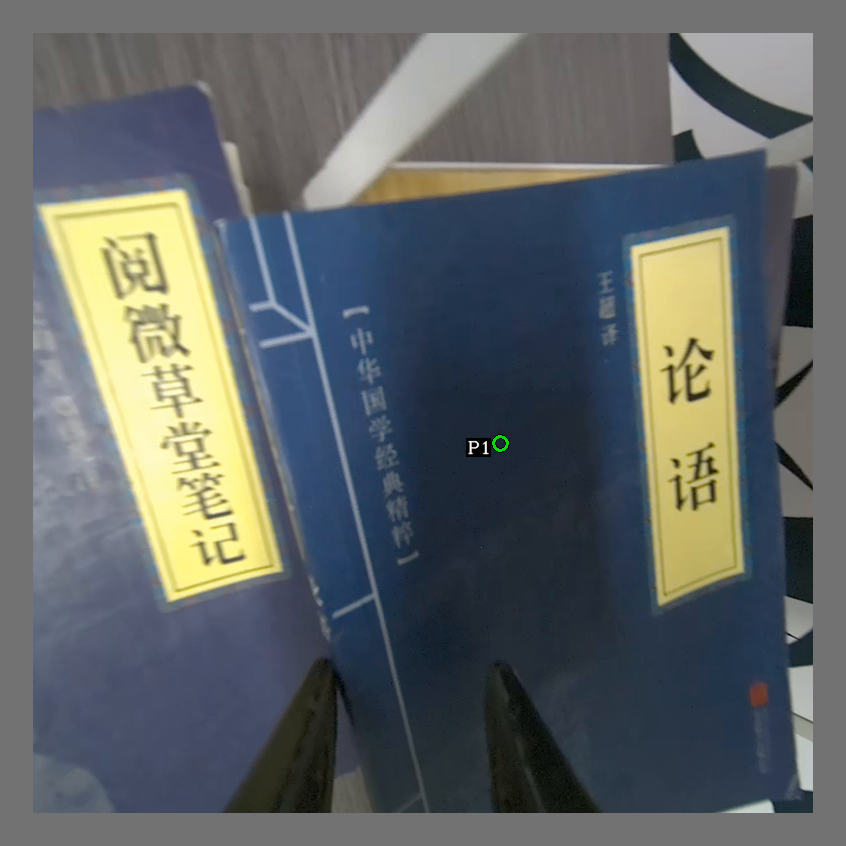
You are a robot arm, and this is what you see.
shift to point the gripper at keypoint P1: 1.9 cm right; 4.2 cm up
